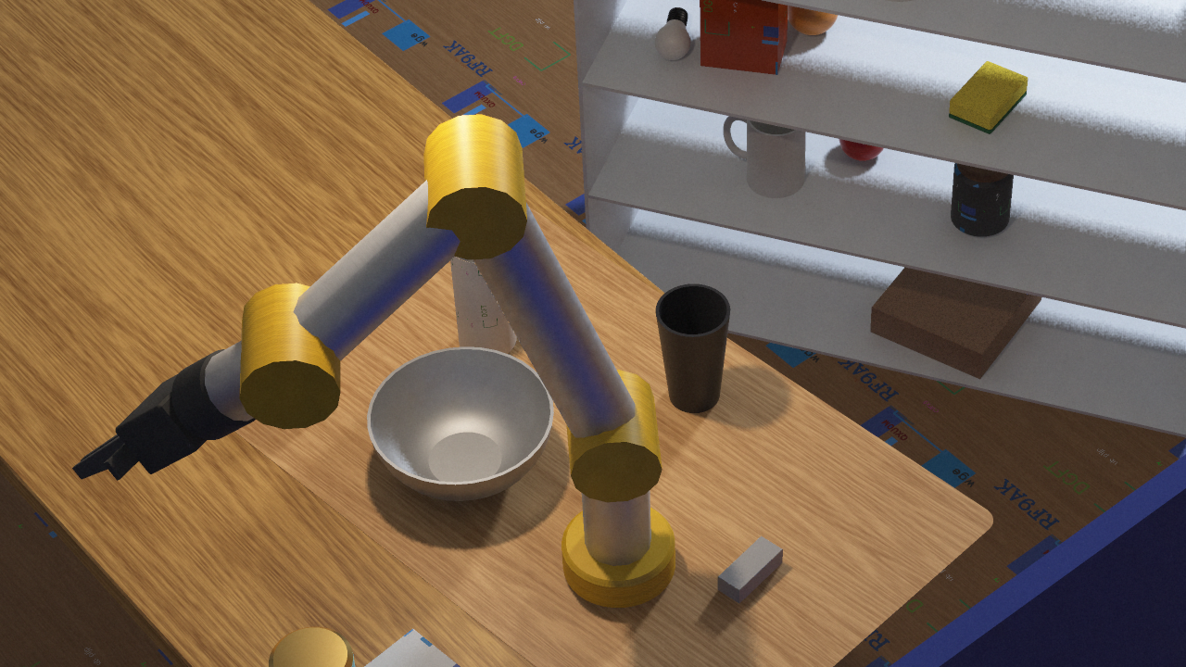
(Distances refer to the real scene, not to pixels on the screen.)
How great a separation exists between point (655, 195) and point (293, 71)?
33.55 inches

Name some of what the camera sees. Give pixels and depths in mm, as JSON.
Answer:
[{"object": "block", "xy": [750, 569], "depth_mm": 2333}, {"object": "cup", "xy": [693, 345], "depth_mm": 2408}]

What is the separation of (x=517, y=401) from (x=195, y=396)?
45.4 centimetres

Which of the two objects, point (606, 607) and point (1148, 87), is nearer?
point (606, 607)

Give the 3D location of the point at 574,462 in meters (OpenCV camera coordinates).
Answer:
(-0.014, 0.103, 2.205)

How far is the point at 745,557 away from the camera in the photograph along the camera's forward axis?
7.683 feet

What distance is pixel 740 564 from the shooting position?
2.336 metres

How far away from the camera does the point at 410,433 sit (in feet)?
8.074

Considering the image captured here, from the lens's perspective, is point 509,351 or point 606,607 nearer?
point 606,607

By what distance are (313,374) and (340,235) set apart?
2.221ft

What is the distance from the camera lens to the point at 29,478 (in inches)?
96.87

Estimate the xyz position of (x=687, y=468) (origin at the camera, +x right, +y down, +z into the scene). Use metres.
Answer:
(0.083, 0.119, 2.438)

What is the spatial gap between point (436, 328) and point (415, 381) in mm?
117

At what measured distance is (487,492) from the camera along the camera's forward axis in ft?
7.784

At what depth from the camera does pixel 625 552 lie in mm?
2308

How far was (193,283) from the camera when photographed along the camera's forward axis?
262.5 cm

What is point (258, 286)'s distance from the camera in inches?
103.11
